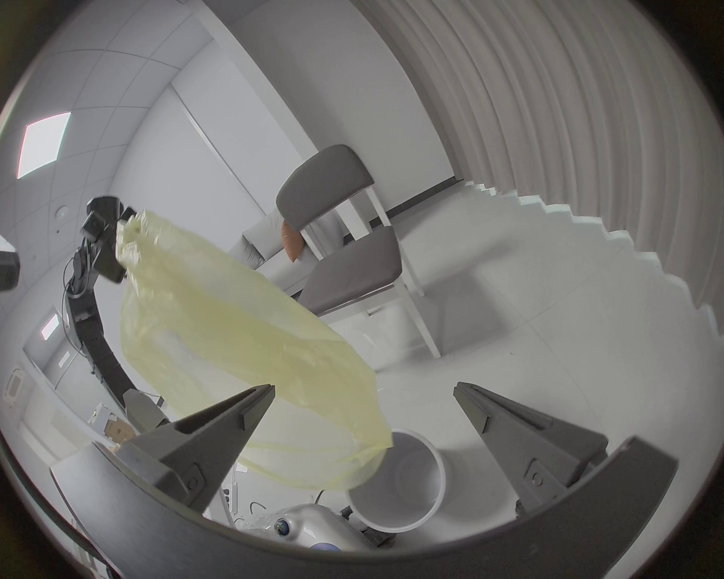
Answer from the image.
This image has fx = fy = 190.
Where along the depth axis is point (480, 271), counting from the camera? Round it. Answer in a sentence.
I'd estimate 88 centimeters.
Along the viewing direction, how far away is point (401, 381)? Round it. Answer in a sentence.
It's 71 centimeters away.
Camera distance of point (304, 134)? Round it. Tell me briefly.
104 centimeters or so.
